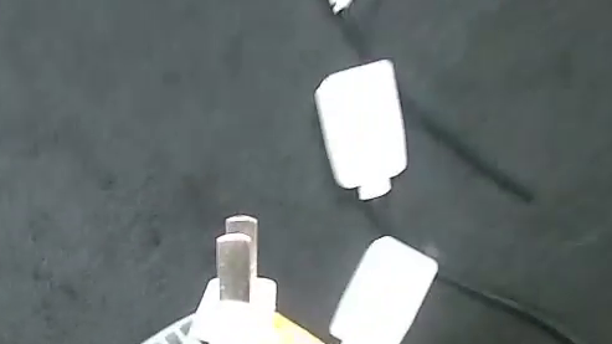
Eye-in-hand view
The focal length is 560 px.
1. What depth does the camera see the small white plug @ x=356, y=99 at? Reply in plain English.
Maybe 0.254 m.
2. More than 0.07 m wide: is that true of the small white plug @ x=356, y=99?
No.
3. How long is the small white plug @ x=356, y=99 in reality? Reply in plain English.
Around 0.061 m long.
